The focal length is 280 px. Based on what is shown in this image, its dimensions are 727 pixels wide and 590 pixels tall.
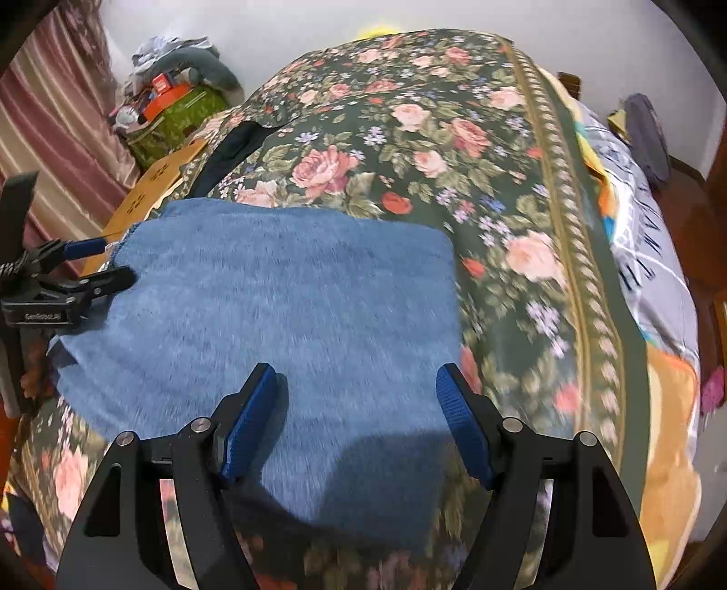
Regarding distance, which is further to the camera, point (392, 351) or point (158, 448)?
point (392, 351)

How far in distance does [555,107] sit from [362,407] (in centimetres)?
40.6

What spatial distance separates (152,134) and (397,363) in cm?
178.9

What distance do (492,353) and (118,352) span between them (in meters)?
0.242

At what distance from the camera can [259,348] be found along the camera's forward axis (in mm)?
128

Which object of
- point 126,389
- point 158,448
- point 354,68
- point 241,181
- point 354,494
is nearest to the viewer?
point 158,448

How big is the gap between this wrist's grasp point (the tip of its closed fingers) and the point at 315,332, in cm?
3.0

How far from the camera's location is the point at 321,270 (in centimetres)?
15.6

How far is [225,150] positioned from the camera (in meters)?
0.442

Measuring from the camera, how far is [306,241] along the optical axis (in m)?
0.168

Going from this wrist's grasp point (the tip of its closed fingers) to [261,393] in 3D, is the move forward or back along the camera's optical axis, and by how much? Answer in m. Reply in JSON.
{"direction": "back", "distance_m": 0.034}

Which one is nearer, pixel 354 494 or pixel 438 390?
pixel 354 494

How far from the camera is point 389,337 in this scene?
13.1cm

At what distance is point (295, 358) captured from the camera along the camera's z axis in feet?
0.409

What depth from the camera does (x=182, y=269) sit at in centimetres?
16.6

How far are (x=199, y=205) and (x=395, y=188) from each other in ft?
0.617

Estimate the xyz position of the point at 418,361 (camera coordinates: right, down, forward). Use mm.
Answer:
(28, 27, 122)

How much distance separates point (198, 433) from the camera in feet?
0.219

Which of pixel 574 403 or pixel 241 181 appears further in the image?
pixel 241 181

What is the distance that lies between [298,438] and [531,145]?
366 millimetres

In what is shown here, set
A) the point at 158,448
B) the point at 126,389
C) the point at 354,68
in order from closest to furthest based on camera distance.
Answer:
the point at 158,448 < the point at 126,389 < the point at 354,68

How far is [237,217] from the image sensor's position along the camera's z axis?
0.627 ft

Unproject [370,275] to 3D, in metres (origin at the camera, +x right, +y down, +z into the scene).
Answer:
(0.008, -0.014, 0.153)

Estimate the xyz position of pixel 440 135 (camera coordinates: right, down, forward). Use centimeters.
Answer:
(9.1, -18.0, 25.6)

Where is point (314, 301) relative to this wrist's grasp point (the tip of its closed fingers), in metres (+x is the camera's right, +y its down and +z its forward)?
(-0.023, -0.036, 0.016)

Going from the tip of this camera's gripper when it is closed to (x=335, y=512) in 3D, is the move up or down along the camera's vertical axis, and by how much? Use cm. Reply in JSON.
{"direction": "down", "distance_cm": 4.2}

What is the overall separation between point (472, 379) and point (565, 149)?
0.289m
